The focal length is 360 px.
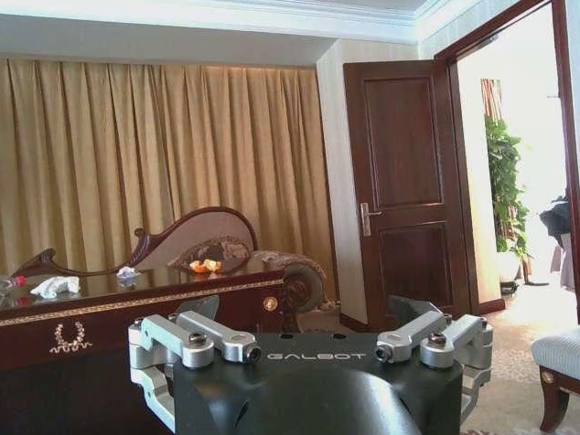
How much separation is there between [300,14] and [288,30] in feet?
0.525

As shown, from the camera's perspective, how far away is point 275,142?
132.16 inches

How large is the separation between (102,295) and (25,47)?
2.396 m

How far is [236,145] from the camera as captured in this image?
323.0 centimetres

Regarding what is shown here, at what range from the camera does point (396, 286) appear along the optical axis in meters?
2.574

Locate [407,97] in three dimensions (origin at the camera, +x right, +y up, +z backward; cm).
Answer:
(85.3, 87.4, -259.9)

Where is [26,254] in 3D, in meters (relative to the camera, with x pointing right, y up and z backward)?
(-1.992, -0.280, -2.672)

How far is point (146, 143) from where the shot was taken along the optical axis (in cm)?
291.8

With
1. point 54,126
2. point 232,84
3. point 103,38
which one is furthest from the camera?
point 232,84

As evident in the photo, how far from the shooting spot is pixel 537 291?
3293mm

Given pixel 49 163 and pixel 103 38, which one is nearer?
pixel 103 38

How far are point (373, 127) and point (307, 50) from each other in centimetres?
86.2

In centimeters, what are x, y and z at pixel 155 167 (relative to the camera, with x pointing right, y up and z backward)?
(-110.3, 41.0, -291.9)

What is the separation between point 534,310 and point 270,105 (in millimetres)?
2824

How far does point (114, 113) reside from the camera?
2.888m

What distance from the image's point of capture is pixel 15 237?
8.667 ft

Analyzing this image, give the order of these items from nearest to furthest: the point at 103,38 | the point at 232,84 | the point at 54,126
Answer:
the point at 103,38, the point at 54,126, the point at 232,84

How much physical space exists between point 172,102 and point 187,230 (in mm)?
1236

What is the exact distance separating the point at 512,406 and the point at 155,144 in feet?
9.481

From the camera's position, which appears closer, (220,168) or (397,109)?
(397,109)

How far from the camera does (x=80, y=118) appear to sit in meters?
2.795

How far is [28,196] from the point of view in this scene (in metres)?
2.679
